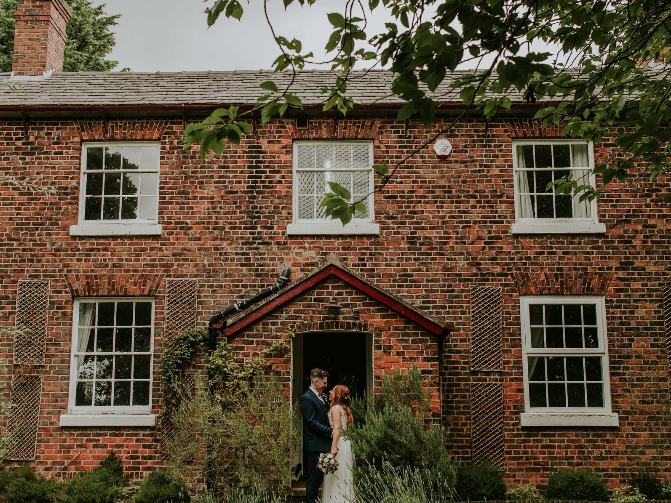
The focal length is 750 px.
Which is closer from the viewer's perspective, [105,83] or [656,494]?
[656,494]

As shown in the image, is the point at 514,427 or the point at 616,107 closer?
the point at 616,107

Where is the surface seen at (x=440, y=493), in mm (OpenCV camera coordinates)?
(1286, 2956, 9351)

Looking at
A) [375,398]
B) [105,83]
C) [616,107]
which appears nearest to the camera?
[616,107]

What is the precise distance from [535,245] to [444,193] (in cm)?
180

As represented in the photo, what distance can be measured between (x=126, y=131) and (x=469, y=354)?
23.5 feet

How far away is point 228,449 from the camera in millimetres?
11211

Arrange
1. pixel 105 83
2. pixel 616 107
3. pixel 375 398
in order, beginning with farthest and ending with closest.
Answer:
pixel 105 83 → pixel 375 398 → pixel 616 107

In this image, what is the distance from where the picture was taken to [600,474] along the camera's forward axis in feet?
40.7

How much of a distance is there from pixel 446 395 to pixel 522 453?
60.5 inches

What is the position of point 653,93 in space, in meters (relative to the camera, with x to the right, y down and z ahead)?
(2.75, -1.37, 6.46)

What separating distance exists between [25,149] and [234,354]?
216 inches

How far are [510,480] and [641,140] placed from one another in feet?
23.7

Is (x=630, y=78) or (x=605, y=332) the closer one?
(x=630, y=78)

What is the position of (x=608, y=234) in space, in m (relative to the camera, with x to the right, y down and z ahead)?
(4.75, -0.31, 13.09)

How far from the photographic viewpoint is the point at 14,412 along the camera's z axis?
12.5 m

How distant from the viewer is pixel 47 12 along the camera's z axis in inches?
594

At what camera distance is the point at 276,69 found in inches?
203

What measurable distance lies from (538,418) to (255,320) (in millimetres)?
4926

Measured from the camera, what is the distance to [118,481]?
1199 cm

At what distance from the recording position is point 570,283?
13.0m

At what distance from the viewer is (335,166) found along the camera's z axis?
13.3 metres

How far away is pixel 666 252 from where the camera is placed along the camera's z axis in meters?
13.1
